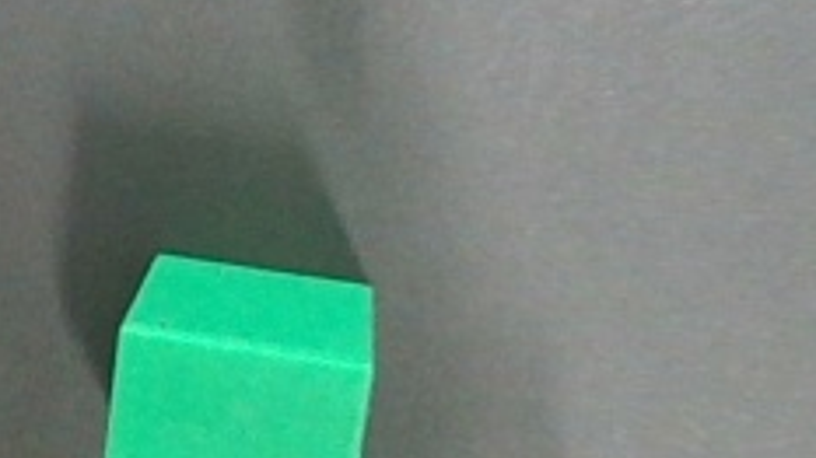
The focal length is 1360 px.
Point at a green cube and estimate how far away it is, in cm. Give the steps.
Location: (236, 424)
Edge pixels: (110, 409), (363, 444)
Apparent size = √((363 − 110)² + (444 − 409)²) = 255 px
Actual size ≈ 3.5 cm
Distance from the camera = focal length × actual size / apparent size = 1360 × 3.5 / 255 = 18.7 cm
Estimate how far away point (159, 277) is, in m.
0.205
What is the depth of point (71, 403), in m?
0.222
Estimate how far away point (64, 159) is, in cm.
21.5
